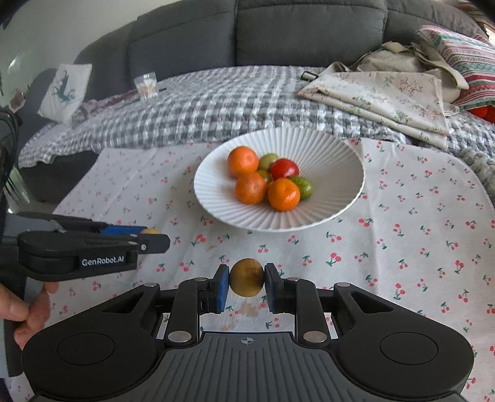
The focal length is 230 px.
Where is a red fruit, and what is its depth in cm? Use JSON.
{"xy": [285, 168], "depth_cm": 28.8}
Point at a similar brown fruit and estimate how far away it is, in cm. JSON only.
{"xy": [246, 277], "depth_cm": 12.5}
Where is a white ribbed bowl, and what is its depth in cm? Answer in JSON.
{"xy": [334, 167], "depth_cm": 28.7}
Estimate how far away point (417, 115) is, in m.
0.324
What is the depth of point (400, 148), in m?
0.304
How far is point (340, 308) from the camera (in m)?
0.078
